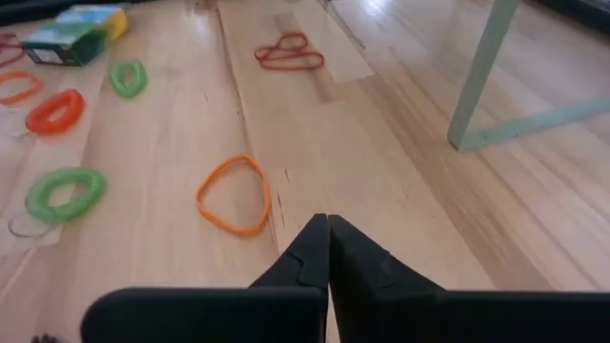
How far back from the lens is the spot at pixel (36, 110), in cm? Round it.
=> 29 cm.
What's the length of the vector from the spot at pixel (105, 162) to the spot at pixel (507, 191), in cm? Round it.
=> 30 cm.
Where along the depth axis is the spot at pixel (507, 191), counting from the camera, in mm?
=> 208 mm.
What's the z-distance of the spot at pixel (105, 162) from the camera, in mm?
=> 250 mm.
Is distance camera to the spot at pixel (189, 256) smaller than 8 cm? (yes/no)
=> No.
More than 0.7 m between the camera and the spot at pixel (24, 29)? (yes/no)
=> No.
